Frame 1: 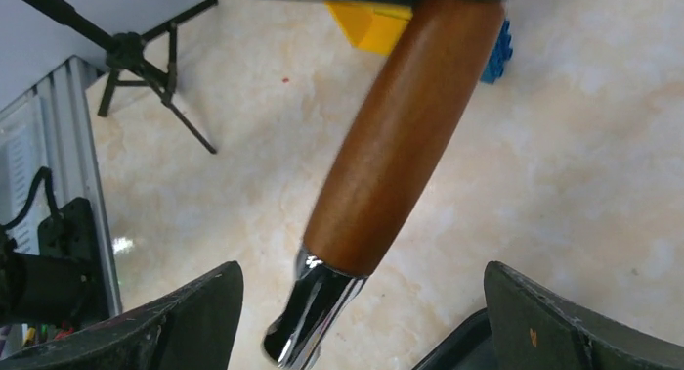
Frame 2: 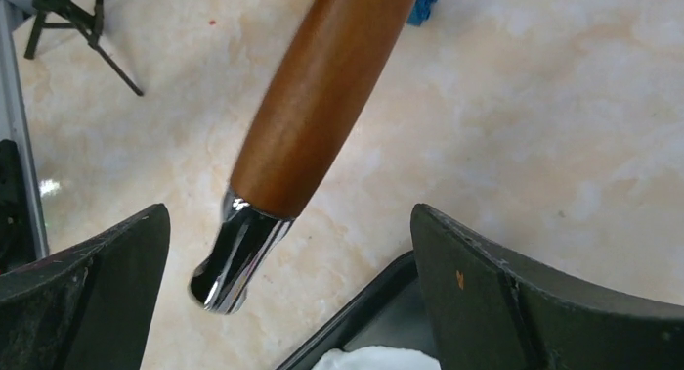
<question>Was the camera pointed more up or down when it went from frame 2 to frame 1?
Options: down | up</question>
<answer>up</answer>
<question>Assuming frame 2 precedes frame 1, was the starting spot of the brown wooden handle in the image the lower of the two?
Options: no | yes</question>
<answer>no</answer>
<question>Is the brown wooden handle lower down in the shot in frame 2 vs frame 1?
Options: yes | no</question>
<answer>no</answer>
